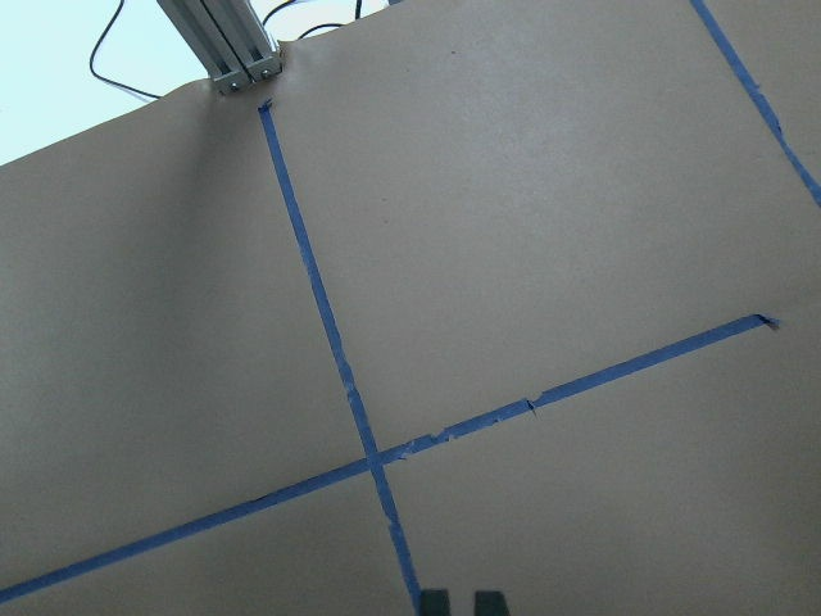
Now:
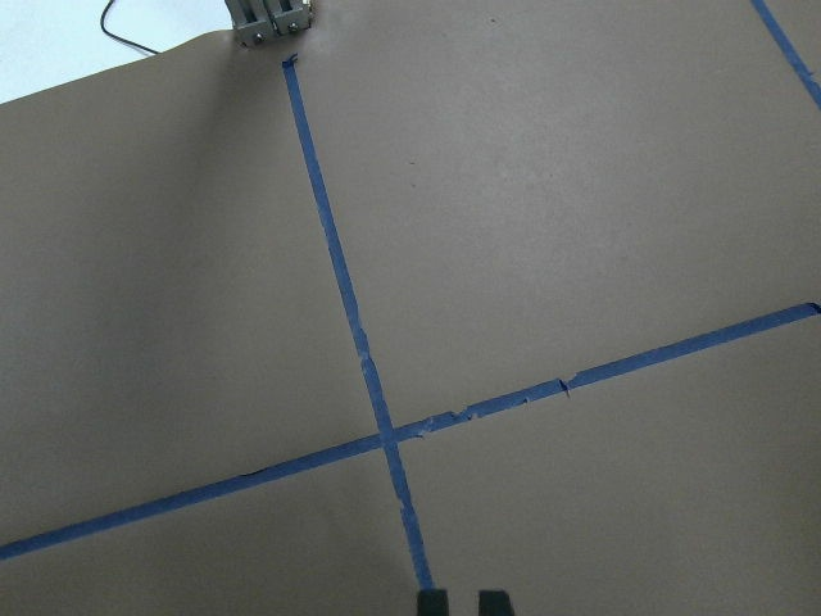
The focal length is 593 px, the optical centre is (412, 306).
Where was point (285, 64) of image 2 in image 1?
[261, 110]
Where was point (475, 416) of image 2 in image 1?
[451, 437]
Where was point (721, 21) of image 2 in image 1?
[671, 38]
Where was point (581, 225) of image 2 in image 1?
[542, 251]
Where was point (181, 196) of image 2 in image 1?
[174, 245]
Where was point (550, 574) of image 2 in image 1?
[523, 577]
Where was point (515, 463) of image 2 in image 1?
[488, 479]
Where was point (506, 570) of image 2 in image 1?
[484, 575]
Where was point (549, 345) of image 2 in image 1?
[516, 368]
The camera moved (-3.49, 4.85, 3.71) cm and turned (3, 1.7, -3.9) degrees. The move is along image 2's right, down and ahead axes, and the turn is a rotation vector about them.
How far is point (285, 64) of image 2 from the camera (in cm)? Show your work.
Same point in image 1: (261, 110)
Lens distortion: small
Corrected for the turn = (261, 110) rotated by (-3, -1.7, 3.9) degrees = (257, 132)
Parallax in y = 132 - 64 = 68 px
Pixels from centre = 132 - 306 = -174 px
Depth = (focal length * move down - pixels from centre * move ahead) / parallax = (593 * 4.85 - (-174) * 3.71) / 68 = (2876.05 - (-645.54)) / 68 = 3521.59 / 68 = 51.8 cm
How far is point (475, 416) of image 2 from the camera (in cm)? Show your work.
Same point in image 1: (451, 437)
Lens distortion: small
Corrected for the turn = (451, 437) rotated by (-3, -1.7, 3.9) degrees = (424, 472)
Parallax in y = 472 - 416 = 56 px
Pixels from centre = 472 - 306 = 166 px
Depth = (focal length * move down - pixels from centre * move ahead) / parallax = (593 * 4.85 - 166 * 3.71) / 56 = (2876.05 - 615.86) / 56 = 2260.19 / 56 = 40.4 cm
